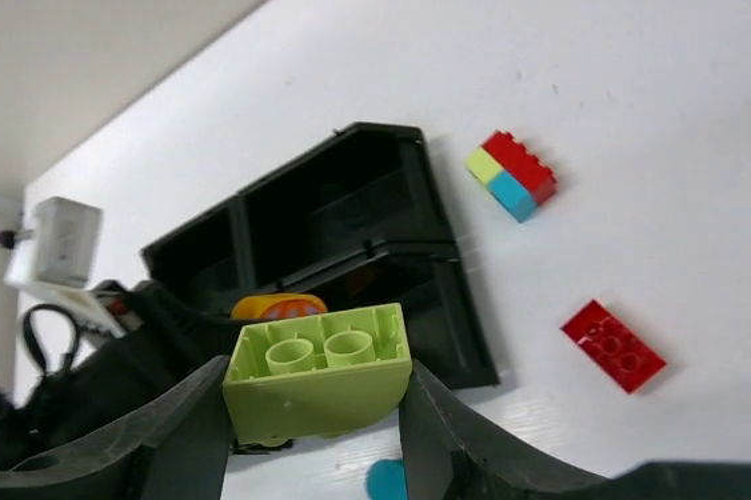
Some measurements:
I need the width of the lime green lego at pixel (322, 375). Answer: 3.4 cm
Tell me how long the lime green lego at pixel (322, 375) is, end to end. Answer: 4.9 cm
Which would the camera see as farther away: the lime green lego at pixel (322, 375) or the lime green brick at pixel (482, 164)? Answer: The lime green brick
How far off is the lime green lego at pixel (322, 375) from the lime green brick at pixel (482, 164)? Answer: 34.8 cm
